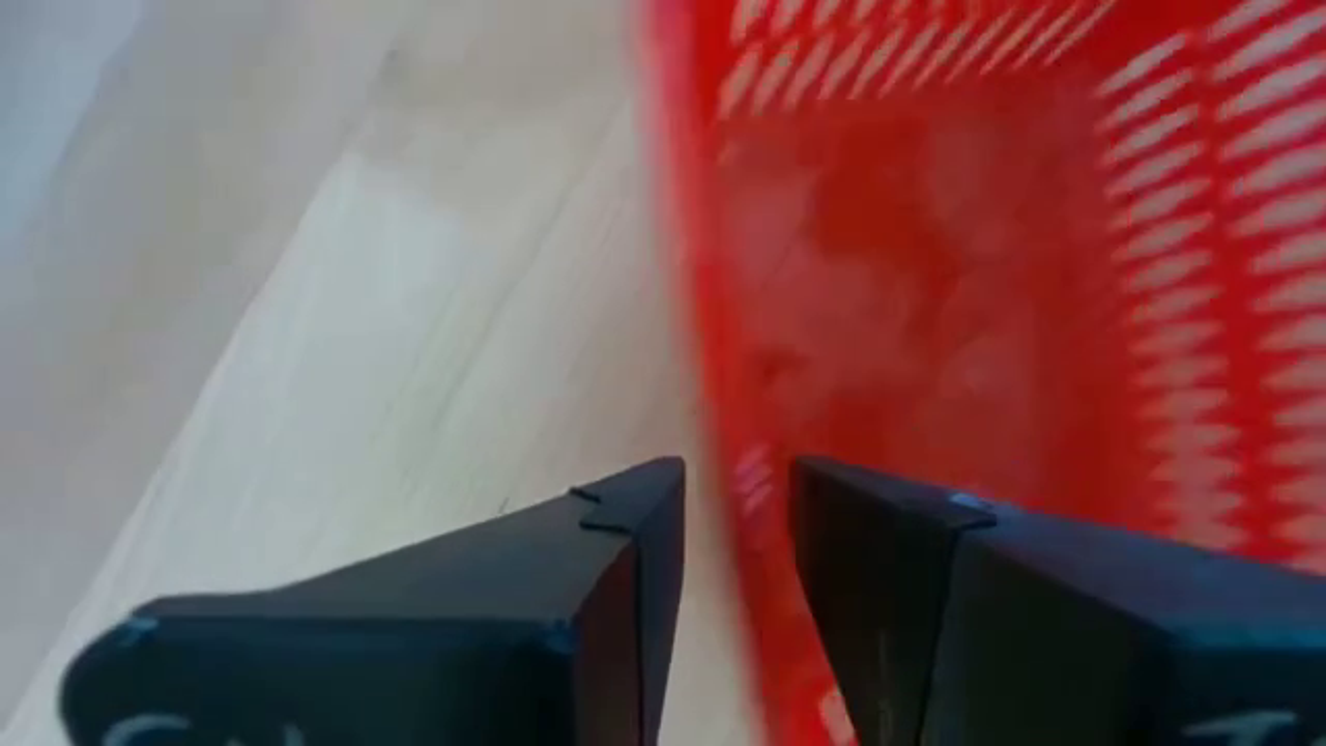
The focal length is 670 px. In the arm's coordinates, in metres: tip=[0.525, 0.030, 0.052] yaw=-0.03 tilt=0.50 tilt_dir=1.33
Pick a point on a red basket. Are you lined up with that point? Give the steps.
Red basket: pixel (997, 185)
Going straight down, the gripper lands at: (696, 486)
Gap right in the picture: about 0.069 m
Gap up in the picture: about 0.068 m
Picture right, in the arm's axes = (cos(yaw), sin(yaw)) = (cos(-0.03), sin(-0.03)) = (1.000, -0.030)
Picture up, in the arm's axes = (-sin(yaw), cos(yaw)) = (0.030, 1.000)
Move = gap right * picture right + gap up * picture up = 0.069 * (1.000, -0.030) + 0.068 * (0.030, 1.000) = (0.071, 0.066) m
Goal = tip + move = (0.525, 0.030) + (0.071, 0.066) = (0.596, 0.096) m
Length of the move = sqrt(0.071^2 + 0.066^2) = 0.097 m
Lined up (within 0.02 m)? 0.097 >= 0.02, so no
